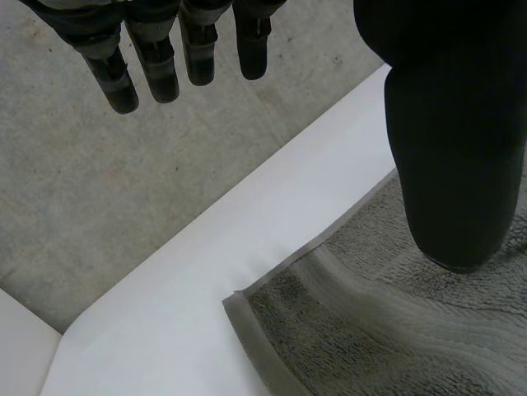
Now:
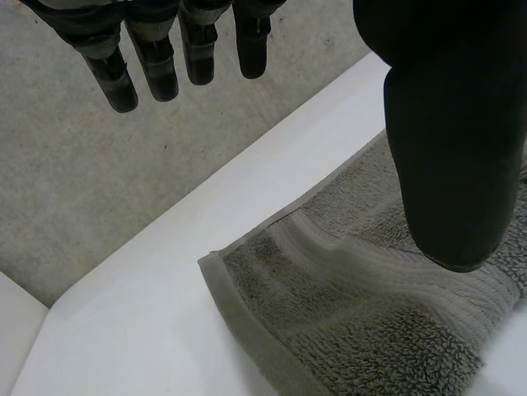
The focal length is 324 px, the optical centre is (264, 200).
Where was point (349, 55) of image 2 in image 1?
[357, 73]
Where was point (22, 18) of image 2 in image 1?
[37, 47]
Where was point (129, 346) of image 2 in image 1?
[151, 384]
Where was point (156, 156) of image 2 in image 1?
[168, 178]
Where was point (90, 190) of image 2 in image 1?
[102, 213]
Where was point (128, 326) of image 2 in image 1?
[147, 360]
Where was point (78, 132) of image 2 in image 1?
[91, 156]
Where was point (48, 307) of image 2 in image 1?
[61, 333]
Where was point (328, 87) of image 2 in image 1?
[338, 105]
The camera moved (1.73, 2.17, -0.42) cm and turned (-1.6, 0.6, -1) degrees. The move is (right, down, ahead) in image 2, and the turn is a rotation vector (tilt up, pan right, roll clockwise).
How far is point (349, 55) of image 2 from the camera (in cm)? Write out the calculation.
Same point in image 1: (357, 73)
Lens distortion: small
Corrected for the turn = (357, 73) rotated by (1.6, -0.6, 1) degrees = (357, 64)
Parallax in y = 64 - 55 = 9 px, too small to triangulate
Depth ≈ 73.7 cm
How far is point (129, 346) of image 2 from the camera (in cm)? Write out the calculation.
Same point in image 1: (151, 384)
Lens distortion: small
Corrected for the turn = (151, 384) rotated by (1.6, -0.6, 1) degrees = (146, 371)
Parallax in y = 371 - 346 = 25 px
Pixels from centre = 371 - 200 = 171 px
Depth = (focal length * move down - pixels from centre * move ahead) / parallax = (324 * 2.17 - 171 * (-0.42)) / 25 = (703.08 - (-71.82)) / 25 = 774.9 / 25 = 31.0 cm
